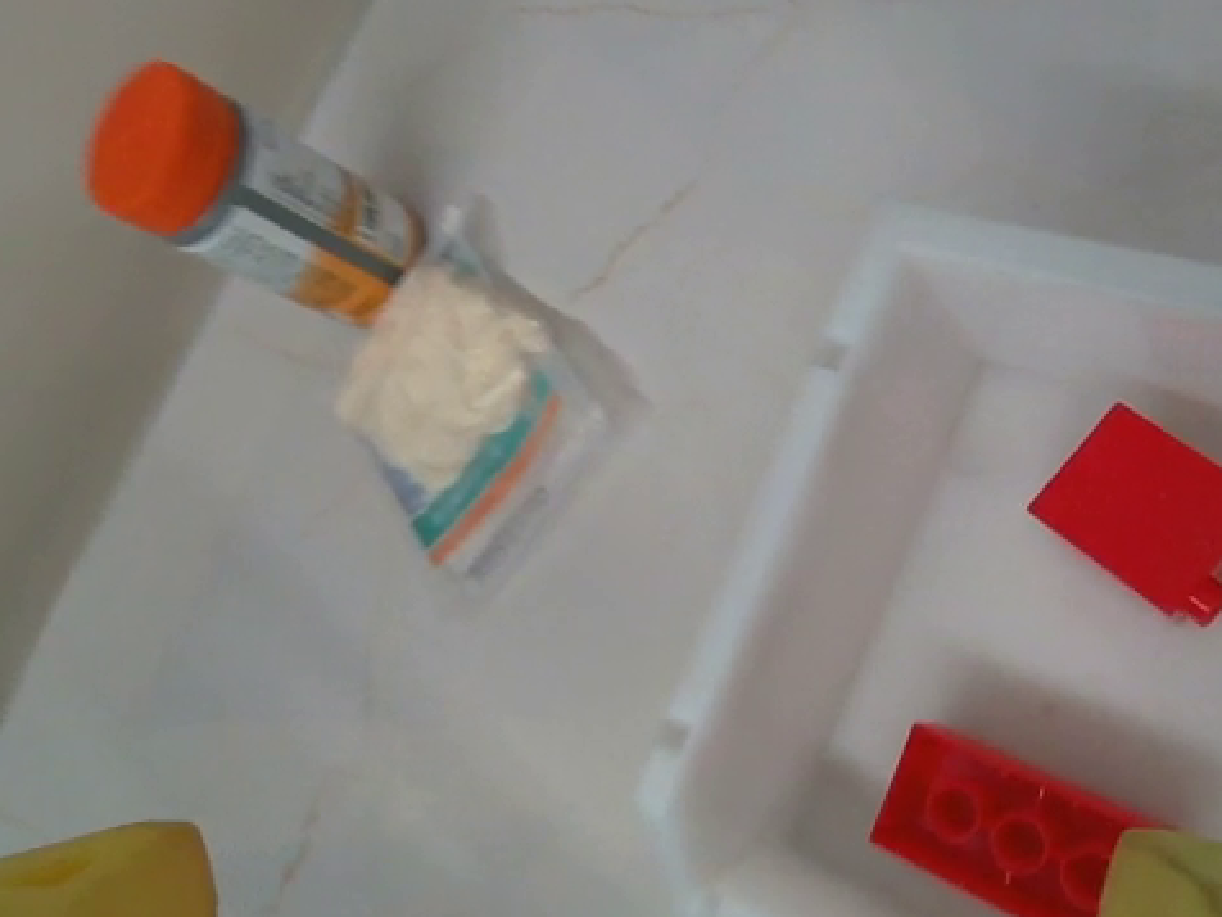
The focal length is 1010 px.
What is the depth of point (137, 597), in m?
0.452
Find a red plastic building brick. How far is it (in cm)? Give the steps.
Pixel: (1138, 499)
Endpoints: (1117, 575), (1203, 459)
Size in the image = √((1203 − 1117)² + (575 − 459)²) = 144 px
Real size ≈ 3.0 cm
Distance = focal length × real size ÷ size in the image = 1010 × 3.0 ÷ 144 = 21.0 cm
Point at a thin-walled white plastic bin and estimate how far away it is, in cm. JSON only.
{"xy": [897, 597], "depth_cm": 27.6}
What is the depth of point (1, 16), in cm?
40.9
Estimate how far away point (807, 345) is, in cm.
30.5
